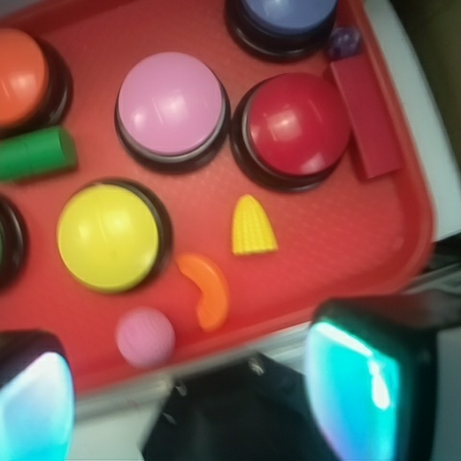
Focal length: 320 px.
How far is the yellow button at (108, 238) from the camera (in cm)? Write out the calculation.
Actual size: about 7.6 cm
Edge pixels: (108, 184), (108, 291)
Size in the image = 291 - 184 = 107 px
Depth = focal length * actual size / size in the image = 320 * 7.6 / 107 = 22.7 cm
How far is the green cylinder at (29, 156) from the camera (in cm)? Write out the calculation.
Actual size: about 3.2 cm
Edge pixels: (25, 134), (34, 176)
Size in the image = sqrt((34 - 25)^2 + (176 - 134)^2) = 43 px
Depth = focal length * actual size / size in the image = 320 * 3.2 / 43 = 23.8 cm
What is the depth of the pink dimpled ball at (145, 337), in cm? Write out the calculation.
Actual size: about 4.3 cm
Edge pixels: (145, 307), (145, 368)
Size in the image = 368 - 307 = 61 px
Depth = focal length * actual size / size in the image = 320 * 4.3 / 61 = 22.6 cm
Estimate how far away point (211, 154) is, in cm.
23.7
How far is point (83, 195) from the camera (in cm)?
22.2
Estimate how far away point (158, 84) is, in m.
0.21
